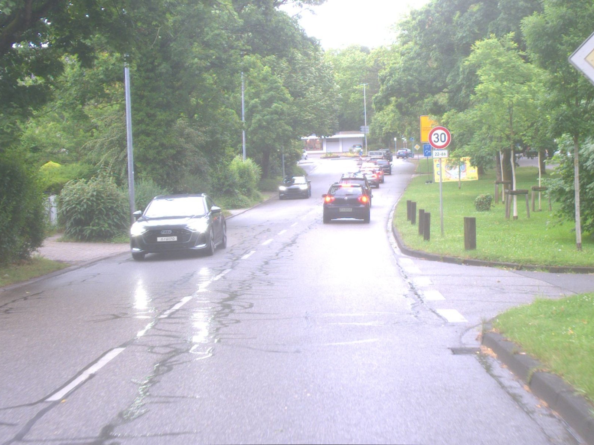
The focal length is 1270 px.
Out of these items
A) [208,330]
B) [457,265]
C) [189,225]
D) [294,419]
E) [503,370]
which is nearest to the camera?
[294,419]

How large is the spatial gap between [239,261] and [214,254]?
128 inches

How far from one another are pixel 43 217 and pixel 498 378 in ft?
60.8

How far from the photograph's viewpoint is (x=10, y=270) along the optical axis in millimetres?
24063

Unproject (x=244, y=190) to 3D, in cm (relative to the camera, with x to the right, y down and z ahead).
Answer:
(-282, -173, 6848)

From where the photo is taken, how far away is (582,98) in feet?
91.2

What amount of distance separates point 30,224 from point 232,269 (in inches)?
187

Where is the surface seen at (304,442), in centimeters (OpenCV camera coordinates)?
(5, 133, 770)

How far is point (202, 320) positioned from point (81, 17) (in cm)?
1155

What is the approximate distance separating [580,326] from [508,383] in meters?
2.67

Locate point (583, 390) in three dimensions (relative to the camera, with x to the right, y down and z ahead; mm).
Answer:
(1973, 1151, 8764)

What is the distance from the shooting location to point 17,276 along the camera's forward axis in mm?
23247

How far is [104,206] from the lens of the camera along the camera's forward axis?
37.0m

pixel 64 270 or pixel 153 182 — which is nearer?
pixel 64 270

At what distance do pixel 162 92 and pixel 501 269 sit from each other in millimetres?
23314

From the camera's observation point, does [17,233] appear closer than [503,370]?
No

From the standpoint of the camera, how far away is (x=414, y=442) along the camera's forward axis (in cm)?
780

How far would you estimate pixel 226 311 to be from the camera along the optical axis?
15.9 metres

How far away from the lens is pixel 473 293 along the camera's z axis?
18.3 metres

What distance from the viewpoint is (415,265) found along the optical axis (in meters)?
24.6

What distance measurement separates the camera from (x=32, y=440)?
7.71 m

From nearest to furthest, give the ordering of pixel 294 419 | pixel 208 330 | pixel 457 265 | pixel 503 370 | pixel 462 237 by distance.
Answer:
pixel 294 419
pixel 503 370
pixel 208 330
pixel 457 265
pixel 462 237

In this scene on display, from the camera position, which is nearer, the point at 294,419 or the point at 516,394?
the point at 294,419
